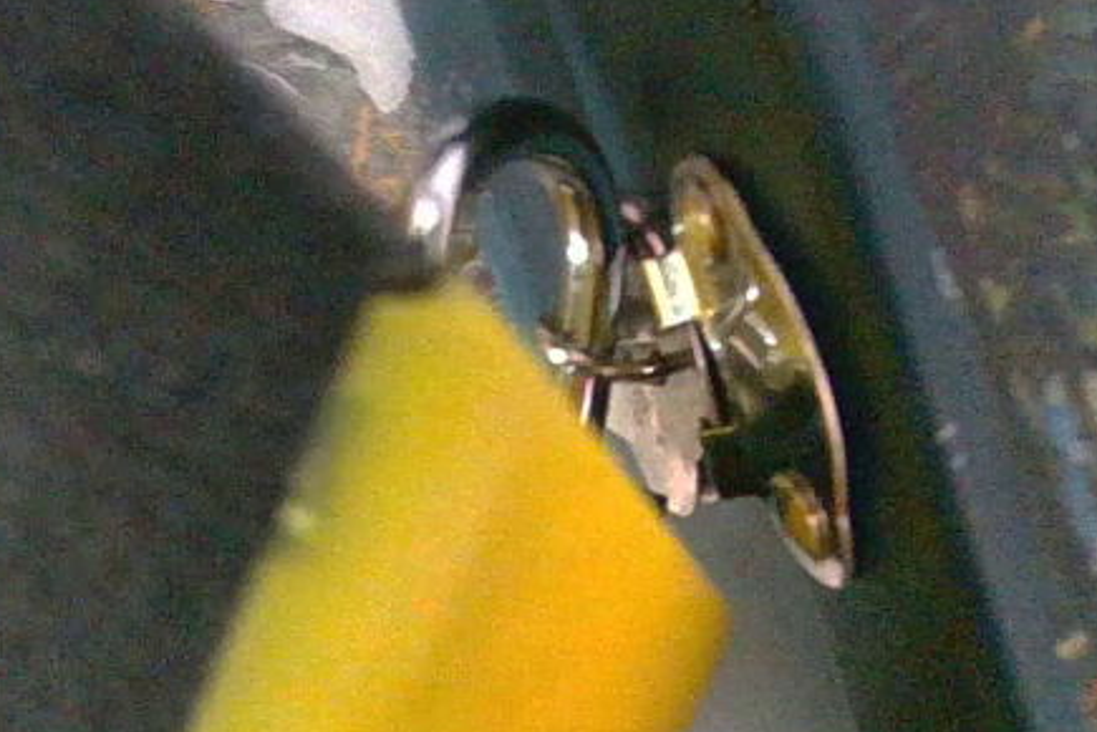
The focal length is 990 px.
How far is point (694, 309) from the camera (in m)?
0.07
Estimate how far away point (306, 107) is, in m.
0.13
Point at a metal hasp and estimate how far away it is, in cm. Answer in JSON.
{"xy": [694, 344], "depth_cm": 6.9}
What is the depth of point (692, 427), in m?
0.07
